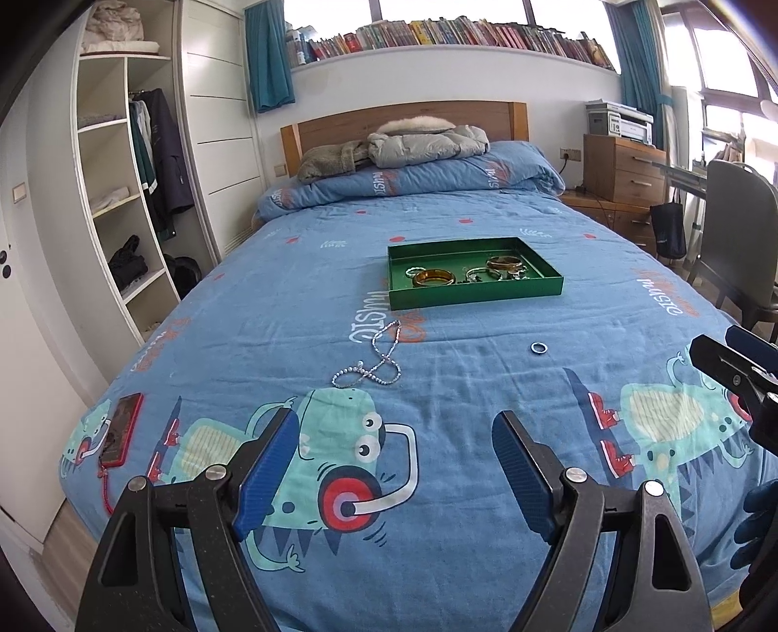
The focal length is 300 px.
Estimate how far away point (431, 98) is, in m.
1.43
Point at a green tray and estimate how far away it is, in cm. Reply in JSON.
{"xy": [460, 255], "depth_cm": 62.7}
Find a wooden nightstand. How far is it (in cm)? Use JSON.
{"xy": [630, 220], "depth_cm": 135.8}
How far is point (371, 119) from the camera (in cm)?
149.2
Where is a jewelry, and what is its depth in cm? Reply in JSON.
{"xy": [428, 275], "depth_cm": 55.0}
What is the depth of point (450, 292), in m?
0.46
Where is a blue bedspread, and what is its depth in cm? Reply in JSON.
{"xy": [295, 306], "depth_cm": 53.8}
